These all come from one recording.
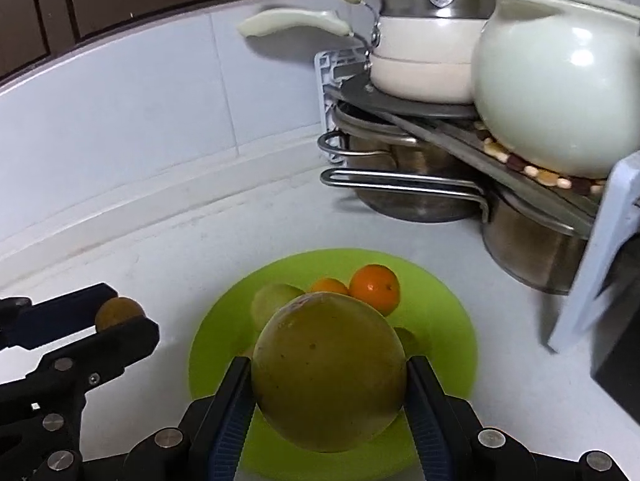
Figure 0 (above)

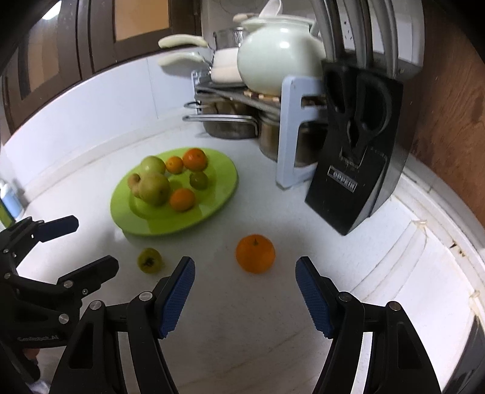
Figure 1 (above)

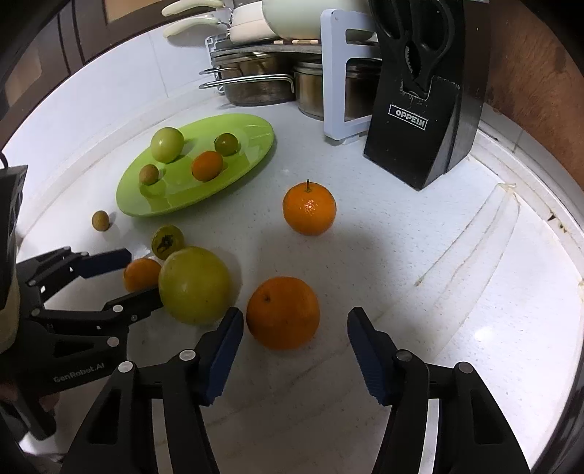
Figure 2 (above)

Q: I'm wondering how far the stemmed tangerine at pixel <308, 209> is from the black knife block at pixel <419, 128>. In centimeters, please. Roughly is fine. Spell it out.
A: Thirteen centimetres
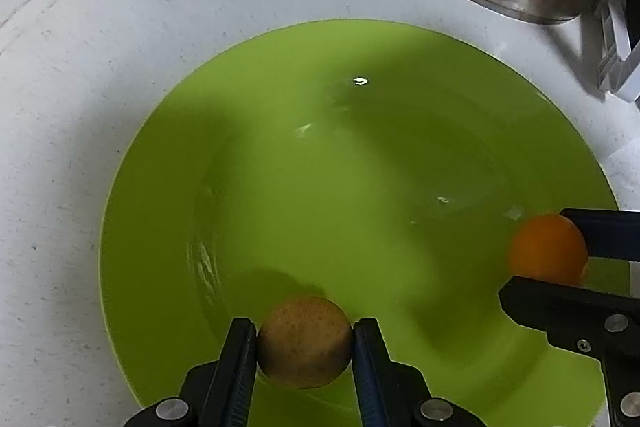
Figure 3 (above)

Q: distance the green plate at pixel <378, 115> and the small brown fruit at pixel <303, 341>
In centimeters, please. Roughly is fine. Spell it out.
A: Twelve centimetres
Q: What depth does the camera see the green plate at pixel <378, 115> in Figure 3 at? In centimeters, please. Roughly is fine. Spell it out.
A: Nineteen centimetres
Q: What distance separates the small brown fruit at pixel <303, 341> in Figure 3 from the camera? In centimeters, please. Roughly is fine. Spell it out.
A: Eleven centimetres
